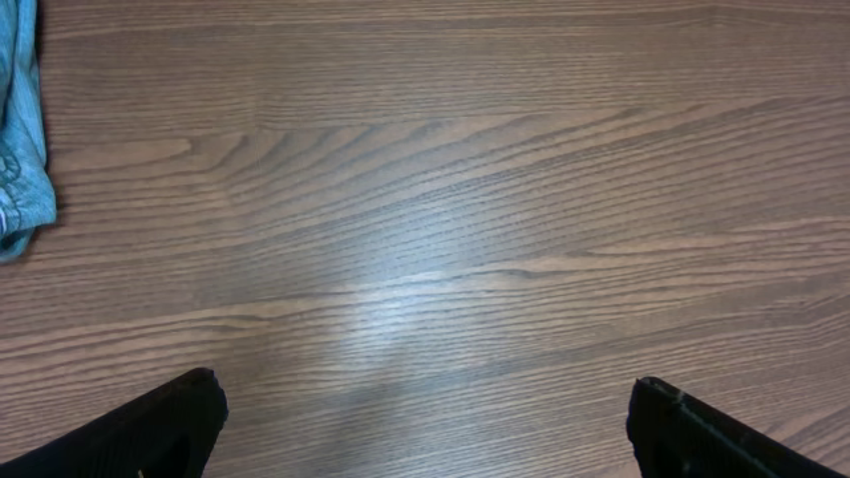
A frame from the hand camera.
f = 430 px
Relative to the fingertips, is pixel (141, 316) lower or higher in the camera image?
Pixel (141, 316) is higher in the camera image.
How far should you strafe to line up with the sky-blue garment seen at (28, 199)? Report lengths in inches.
It's 9.2 inches to the left.
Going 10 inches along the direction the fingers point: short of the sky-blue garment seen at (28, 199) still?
Nope.
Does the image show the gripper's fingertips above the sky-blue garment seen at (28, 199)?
Nope.
